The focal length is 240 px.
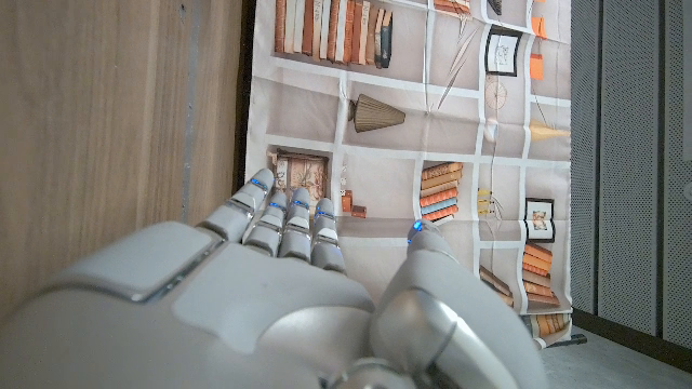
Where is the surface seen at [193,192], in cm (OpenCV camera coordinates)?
(-18.3, -0.9, 29.5)

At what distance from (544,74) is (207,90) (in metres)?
0.809

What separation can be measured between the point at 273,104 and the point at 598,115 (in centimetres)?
150.1

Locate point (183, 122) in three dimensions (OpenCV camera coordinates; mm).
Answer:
(-171, -78, 259)

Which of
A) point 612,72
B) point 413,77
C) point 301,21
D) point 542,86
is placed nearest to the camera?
point 301,21

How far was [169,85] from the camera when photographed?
0.228 meters

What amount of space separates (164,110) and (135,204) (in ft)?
0.284

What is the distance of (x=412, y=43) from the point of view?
1.829 ft

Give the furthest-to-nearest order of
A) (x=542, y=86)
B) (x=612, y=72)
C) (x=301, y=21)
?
(x=612, y=72) > (x=542, y=86) > (x=301, y=21)

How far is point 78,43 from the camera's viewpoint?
0.132 meters

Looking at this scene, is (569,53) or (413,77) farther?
(569,53)

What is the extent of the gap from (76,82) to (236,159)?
0.360 meters

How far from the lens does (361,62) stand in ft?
1.748

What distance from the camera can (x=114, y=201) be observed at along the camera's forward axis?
6.52 inches

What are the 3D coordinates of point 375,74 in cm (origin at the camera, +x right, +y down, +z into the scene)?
(7.7, -26.3, 54.0)

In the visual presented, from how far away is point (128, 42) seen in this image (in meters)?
0.170

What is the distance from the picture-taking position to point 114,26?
15.7 cm

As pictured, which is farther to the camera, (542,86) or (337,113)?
(542,86)

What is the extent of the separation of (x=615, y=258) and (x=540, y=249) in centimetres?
83.8

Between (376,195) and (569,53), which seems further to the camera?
(569,53)

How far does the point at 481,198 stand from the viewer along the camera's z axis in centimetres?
60.3

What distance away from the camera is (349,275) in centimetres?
53.7

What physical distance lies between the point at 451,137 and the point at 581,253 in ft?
3.787
